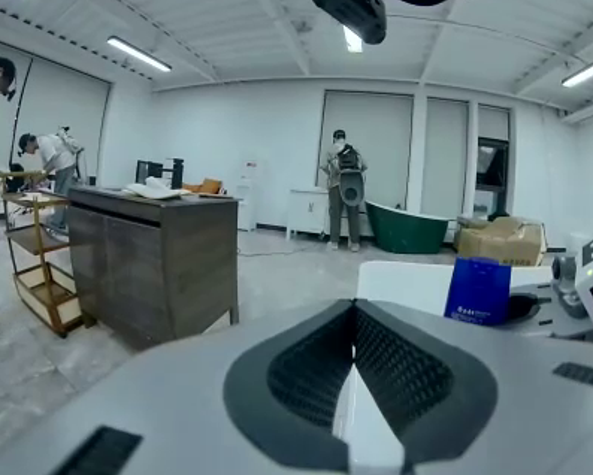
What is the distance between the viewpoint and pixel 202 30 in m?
2.26

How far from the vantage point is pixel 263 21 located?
2.03 metres

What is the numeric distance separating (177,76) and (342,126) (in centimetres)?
352.8

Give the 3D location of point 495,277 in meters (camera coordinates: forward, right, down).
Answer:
(0.147, 0.164, 0.042)

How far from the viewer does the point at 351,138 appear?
10.749ft

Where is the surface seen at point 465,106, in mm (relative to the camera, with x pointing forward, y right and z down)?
(2606, 2726, -2101)

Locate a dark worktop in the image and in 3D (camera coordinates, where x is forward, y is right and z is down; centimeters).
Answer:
[194, 202], at (83.7, -38.4, -12.1)

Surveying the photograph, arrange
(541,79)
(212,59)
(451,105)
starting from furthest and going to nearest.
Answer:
(212,59), (451,105), (541,79)

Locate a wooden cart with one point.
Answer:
[42, 269]

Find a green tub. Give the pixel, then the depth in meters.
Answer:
[405, 227], 2.697 meters

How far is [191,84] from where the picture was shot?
3.70 m

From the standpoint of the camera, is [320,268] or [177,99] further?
[177,99]

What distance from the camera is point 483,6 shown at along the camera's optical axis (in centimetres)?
96.2

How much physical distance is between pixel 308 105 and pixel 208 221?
3.20 m

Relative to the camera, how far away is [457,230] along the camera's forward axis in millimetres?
2726

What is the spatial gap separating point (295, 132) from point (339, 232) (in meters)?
1.82

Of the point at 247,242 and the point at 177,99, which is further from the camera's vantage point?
the point at 177,99

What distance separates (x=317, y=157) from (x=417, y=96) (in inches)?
77.27

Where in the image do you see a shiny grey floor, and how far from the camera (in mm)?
(284,275), 2110 mm

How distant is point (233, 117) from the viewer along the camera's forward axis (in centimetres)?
370.2

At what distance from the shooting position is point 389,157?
3187 millimetres
